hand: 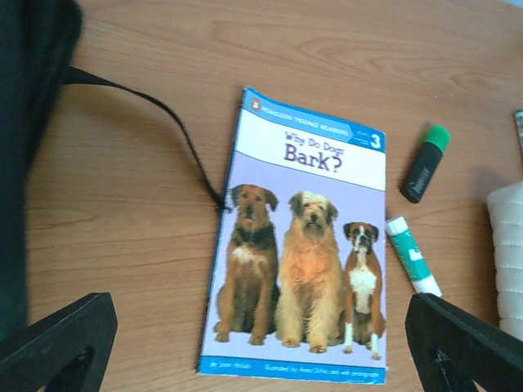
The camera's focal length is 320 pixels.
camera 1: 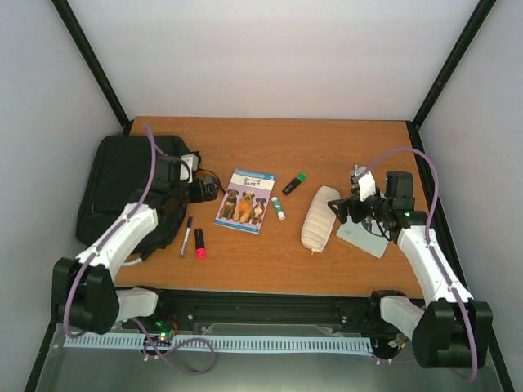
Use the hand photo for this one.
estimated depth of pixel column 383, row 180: 30.7 centimetres
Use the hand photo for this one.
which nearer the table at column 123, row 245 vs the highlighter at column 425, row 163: The table
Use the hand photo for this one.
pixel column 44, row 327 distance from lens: 7.2 centimetres
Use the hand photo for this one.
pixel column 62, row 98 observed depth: 22.7 centimetres
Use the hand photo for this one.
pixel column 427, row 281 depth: 29.3 centimetres
